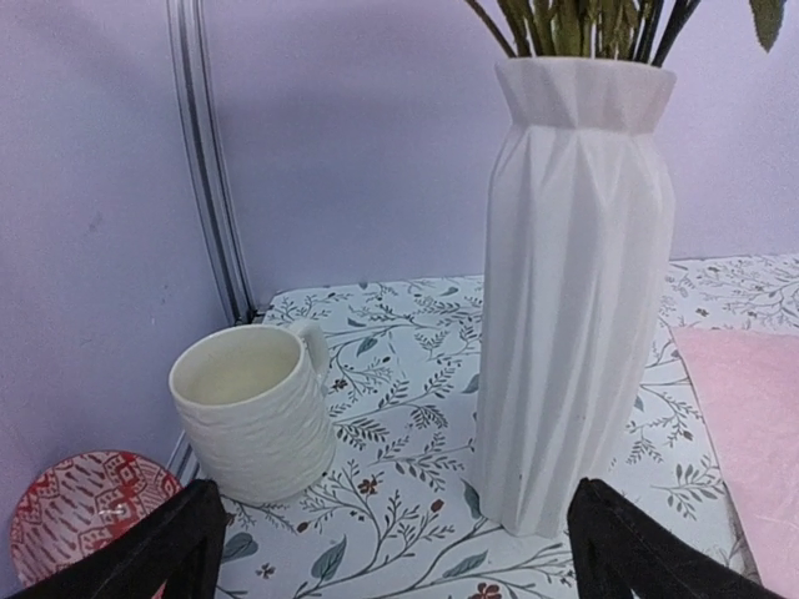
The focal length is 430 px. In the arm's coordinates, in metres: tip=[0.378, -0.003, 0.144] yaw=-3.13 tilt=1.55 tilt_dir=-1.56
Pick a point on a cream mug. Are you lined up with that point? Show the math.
Cream mug: at (247, 383)
Where the gripper would land if it went straight down: below the image
Error right in the image ≈ -0.115 m
Error up in the image ≈ 0.169 m
Image right, in the arm's axes = (cos(yaw), sin(yaw)) = (cos(-3.13), sin(-3.13)) = (-1.000, -0.012)
Image up, in the arm's axes = (-sin(yaw), cos(yaw)) = (0.012, -1.000)
Move = error right * image right + error up * image up = -0.115 * (-1.000, -0.012) + 0.169 * (0.012, -1.000) = (0.117, -0.168) m
Goal = tip + move = (0.378, -0.003) + (0.117, -0.168) = (0.495, -0.171) m
Length of the move = sqrt(0.117^2 + (-0.168)^2) = 0.205 m
Lined up (within 0.02 m)? 0.205 >= 0.02, so no
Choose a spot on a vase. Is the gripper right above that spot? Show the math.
Vase: at (581, 202)
Where the gripper would land if it went straight down: below the image
Error right in the image ≈ 0.065 m
Error up in the image ≈ 0.068 m
Image right, in the arm's axes = (cos(yaw), sin(yaw)) = (cos(-3.13), sin(-3.13)) = (-1.000, -0.012)
Image up, in the arm's axes = (-sin(yaw), cos(yaw)) = (0.012, -1.000)
Move = error right * image right + error up * image up = 0.065 * (-1.000, -0.012) + 0.068 * (0.012, -1.000) = (-0.064, -0.069) m
Goal = tip + move = (0.378, -0.003) + (-0.064, -0.069) = (0.314, -0.072) m
Length of the move = sqrt((-0.064)^2 + (-0.069)^2) = 0.094 m
Lined up (within 0.02 m)? 0.094 >= 0.02, so no
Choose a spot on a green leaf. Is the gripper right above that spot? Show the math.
Green leaf: at (328, 562)
Where the gripper would land if it went straight down: below the image
Error right in the image ≈ -0.050 m
Error up in the image ≈ 0.058 m
Image right, in the arm's axes = (cos(yaw), sin(yaw)) = (cos(-3.13), sin(-3.13)) = (-1.000, -0.012)
Image up, in the arm's axes = (-sin(yaw), cos(yaw)) = (0.012, -1.000)
Move = error right * image right + error up * image up = -0.050 * (-1.000, -0.012) + 0.058 * (0.012, -1.000) = (0.051, -0.057) m
Goal = tip + move = (0.378, -0.003) + (0.051, -0.057) = (0.429, -0.060) m
Length of the move = sqrt(0.051^2 + (-0.057)^2) = 0.076 m
Lined up (within 0.02 m)? 0.076 >= 0.02, so no
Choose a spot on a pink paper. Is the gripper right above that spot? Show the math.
Pink paper: at (744, 373)
Where the gripper would land if it went straight down: below the image
Error right in the image ≈ 0.312 m
Error up in the image ≈ 0.173 m
Image right, in the arm's axes = (cos(yaw), sin(yaw)) = (cos(-3.13), sin(-3.13)) = (-1.000, -0.012)
Image up, in the arm's axes = (-sin(yaw), cos(yaw)) = (0.012, -1.000)
Move = error right * image right + error up * image up = 0.312 * (-1.000, -0.012) + 0.173 * (0.012, -1.000) = (-0.310, -0.177) m
Goal = tip + move = (0.378, -0.003) + (-0.310, -0.177) = (0.068, -0.180) m
Length of the move = sqrt((-0.310)^2 + (-0.177)^2) = 0.357 m
Lined up (within 0.02 m)? 0.357 >= 0.02, so no
